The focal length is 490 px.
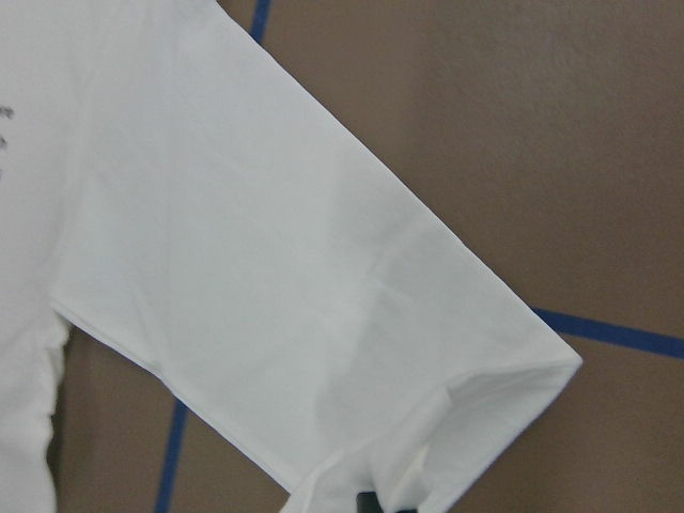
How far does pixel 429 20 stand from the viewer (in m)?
0.30

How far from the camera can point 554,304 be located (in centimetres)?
26.9

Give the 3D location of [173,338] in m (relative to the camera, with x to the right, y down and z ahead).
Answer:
(-0.114, 0.056, 0.332)

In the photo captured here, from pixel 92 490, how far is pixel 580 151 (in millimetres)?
389

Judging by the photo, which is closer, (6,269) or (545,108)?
(545,108)

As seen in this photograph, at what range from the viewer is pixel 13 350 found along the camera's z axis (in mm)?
372

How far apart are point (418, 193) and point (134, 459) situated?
26.6 centimetres

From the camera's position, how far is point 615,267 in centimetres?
26.1

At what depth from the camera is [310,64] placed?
1.043ft

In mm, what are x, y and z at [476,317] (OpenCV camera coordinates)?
(73, 35, 272)

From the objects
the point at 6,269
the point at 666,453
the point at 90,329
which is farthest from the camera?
the point at 6,269

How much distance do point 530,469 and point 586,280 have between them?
10.7 centimetres

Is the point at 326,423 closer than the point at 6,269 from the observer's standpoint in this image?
Yes

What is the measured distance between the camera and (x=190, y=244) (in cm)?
33.7

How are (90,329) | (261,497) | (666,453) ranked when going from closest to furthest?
(666,453) < (261,497) < (90,329)

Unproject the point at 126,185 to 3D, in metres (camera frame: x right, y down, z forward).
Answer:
(-0.156, -0.050, 0.356)

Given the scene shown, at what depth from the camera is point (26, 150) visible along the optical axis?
378 mm

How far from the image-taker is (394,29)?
1.000 ft

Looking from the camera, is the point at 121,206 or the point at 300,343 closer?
the point at 300,343

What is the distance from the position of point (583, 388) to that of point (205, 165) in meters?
0.27

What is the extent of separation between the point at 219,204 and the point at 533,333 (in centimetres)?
21.3

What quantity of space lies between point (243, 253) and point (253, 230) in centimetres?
1.7

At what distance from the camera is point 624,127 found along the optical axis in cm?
26.2
